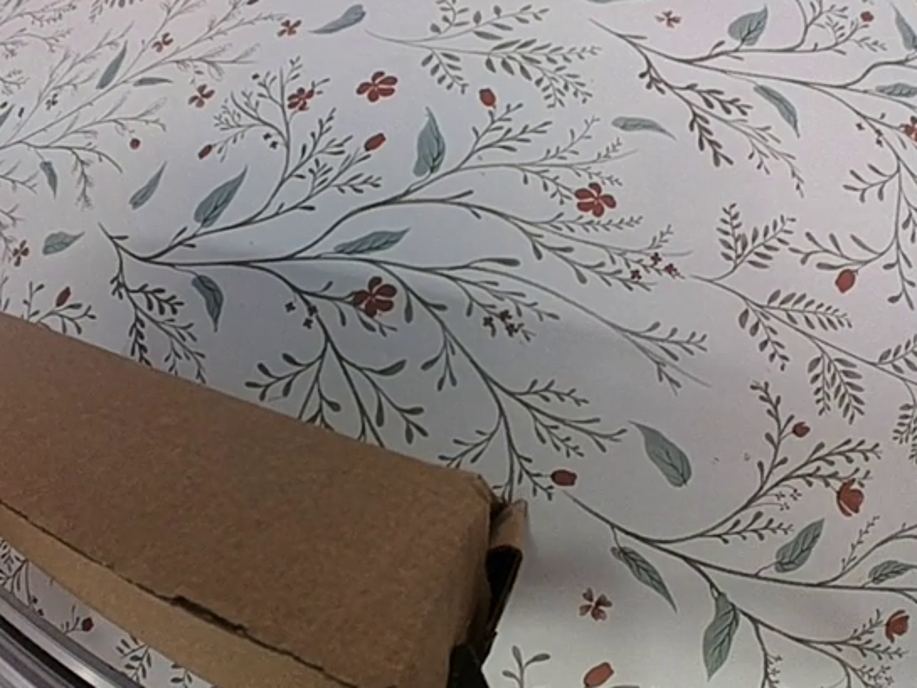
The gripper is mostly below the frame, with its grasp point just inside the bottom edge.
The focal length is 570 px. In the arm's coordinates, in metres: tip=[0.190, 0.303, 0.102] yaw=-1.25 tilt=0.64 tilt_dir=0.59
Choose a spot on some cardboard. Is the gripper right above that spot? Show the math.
Cardboard: at (298, 560)
Spot straight below the gripper: (439, 667)
Offset right in the picture ≈ -0.022 m
Offset up in the picture ≈ 0.020 m
Picture right, in the arm's axes = (cos(yaw), sin(yaw)) = (cos(-1.25), sin(-1.25)) = (0.315, -0.949)
Picture up, in the arm's axes = (-sin(yaw), cos(yaw)) = (0.949, 0.315)
Move = offset right · picture right + offset up · picture up = -0.022 · (0.315, -0.949) + 0.020 · (0.949, 0.315) = (0.012, 0.027) m
Goal = tip + move = (0.190, 0.303) + (0.012, 0.027) = (0.202, 0.330) m
Length of the move = √(0.012² + 0.027²) = 0.030 m
Lined up (within 0.02 m)? 0.030 ≥ 0.02, so no
